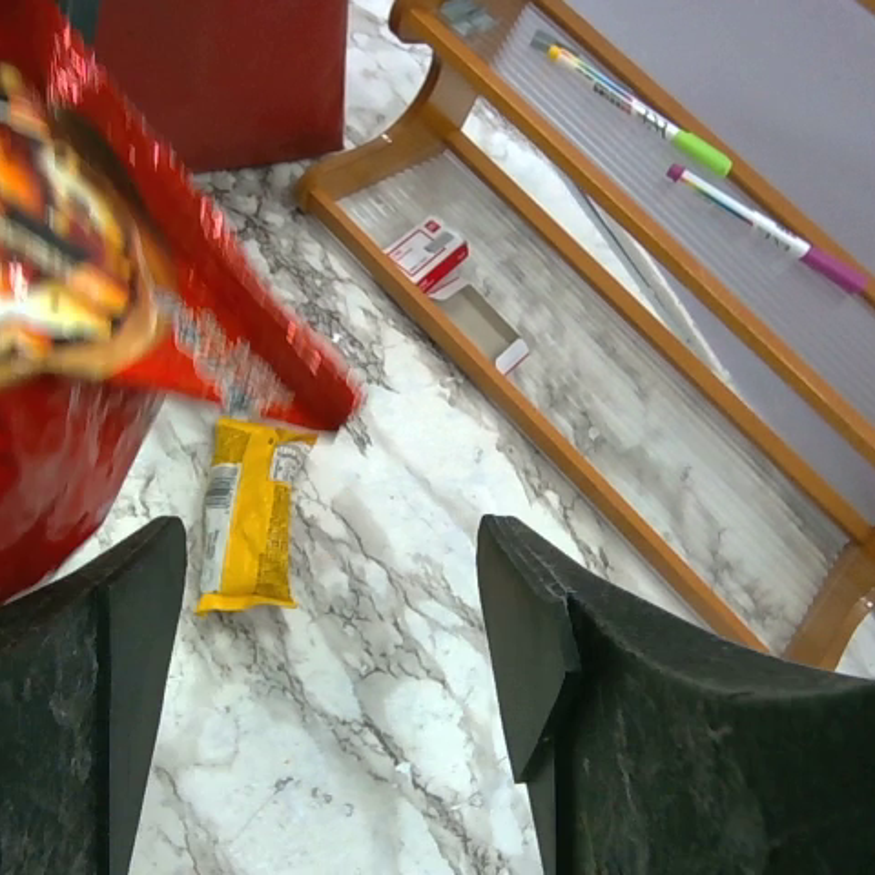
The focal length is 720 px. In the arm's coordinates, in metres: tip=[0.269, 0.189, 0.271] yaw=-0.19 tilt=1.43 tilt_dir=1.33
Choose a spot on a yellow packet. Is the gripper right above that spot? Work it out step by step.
Yellow packet: pixel (257, 460)
Going straight down, the gripper lands at: (186, 730)
Gap right in the image ~ 0.021 m
Gap up in the image ~ 0.141 m
Image right, in the arm's axes = (cos(yaw), sin(yaw)) = (cos(-0.19), sin(-0.19)) = (0.982, -0.189)
Image up, in the arm's axes = (-sin(yaw), cos(yaw)) = (0.189, 0.982)
Move = gap right * image right + gap up * image up = 0.021 * (0.982, -0.189) + 0.141 * (0.189, 0.982) = (0.047, 0.134) m
New position = tip + move = (0.269, 0.189) + (0.047, 0.134) = (0.316, 0.323) m
Length of the move = sqrt(0.047**2 + 0.134**2) = 0.142 m
Lined up (within 0.02 m)? 0.142 >= 0.02, so no
